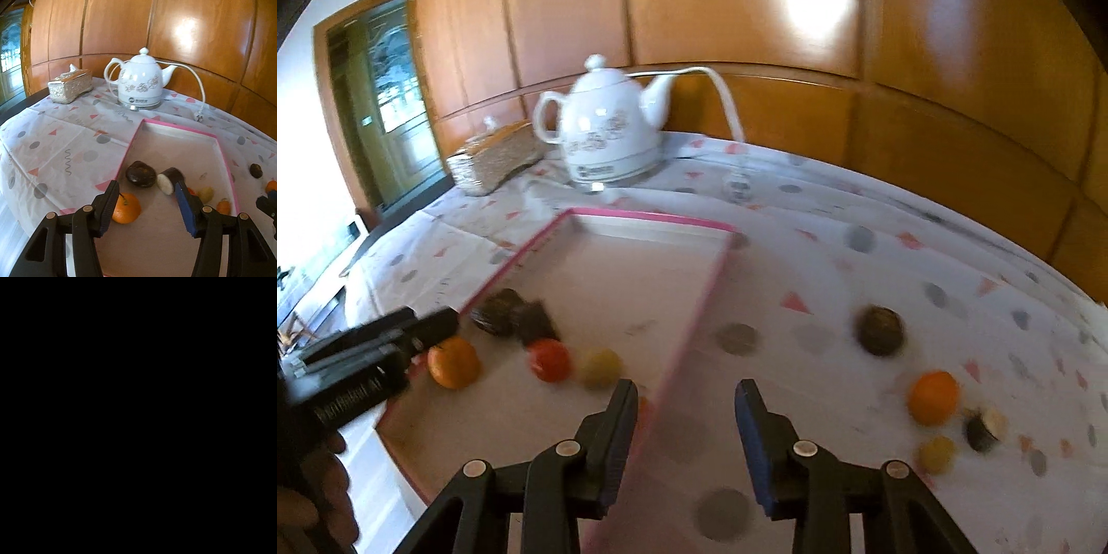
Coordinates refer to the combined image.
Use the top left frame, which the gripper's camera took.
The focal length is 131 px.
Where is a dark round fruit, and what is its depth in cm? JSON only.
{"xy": [141, 173], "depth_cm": 18.5}
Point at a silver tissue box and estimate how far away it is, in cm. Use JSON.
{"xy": [70, 85], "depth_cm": 37.8}
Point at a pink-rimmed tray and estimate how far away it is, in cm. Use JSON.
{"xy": [204, 156], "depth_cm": 26.9}
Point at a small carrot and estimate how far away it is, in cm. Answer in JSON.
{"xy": [223, 206], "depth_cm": 16.2}
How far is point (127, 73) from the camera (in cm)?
34.1
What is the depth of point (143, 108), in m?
0.404
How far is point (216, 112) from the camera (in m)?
0.441
